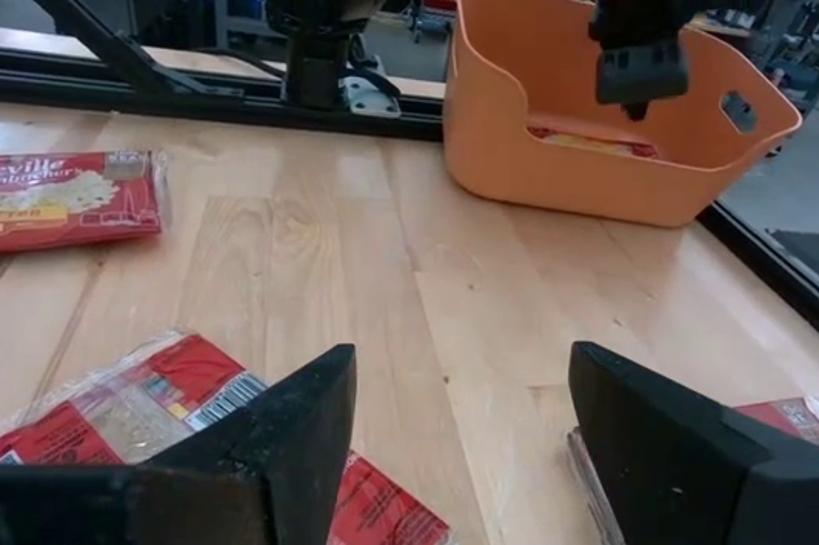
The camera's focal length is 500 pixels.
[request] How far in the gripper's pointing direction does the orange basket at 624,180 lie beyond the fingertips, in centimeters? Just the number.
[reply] 29.0
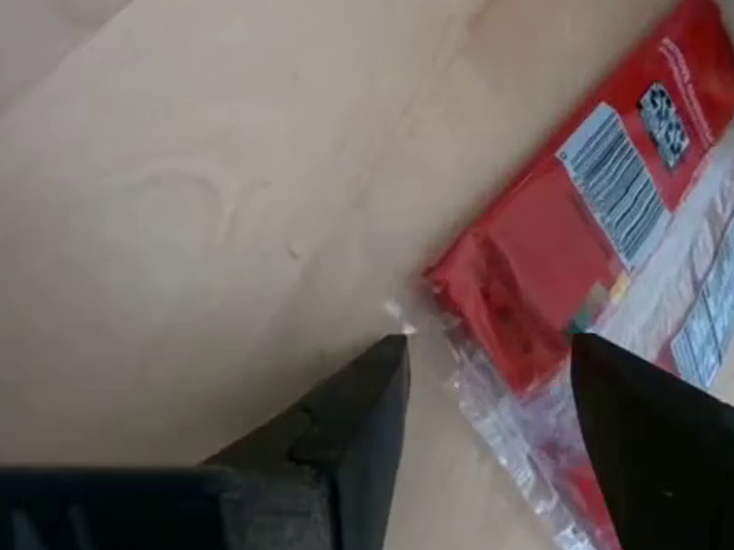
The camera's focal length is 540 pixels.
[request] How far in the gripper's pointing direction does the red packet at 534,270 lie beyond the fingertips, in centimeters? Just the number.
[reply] 1.7
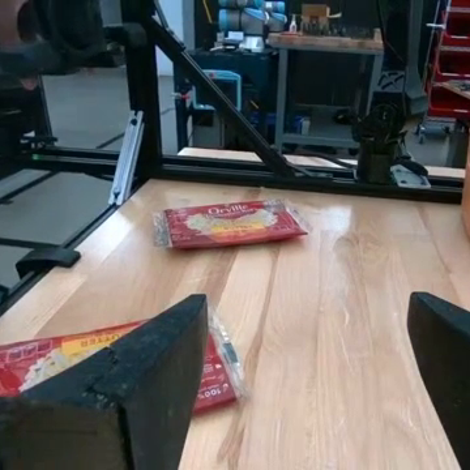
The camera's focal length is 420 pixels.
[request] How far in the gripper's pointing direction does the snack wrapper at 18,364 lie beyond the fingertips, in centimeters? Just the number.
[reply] 15.1
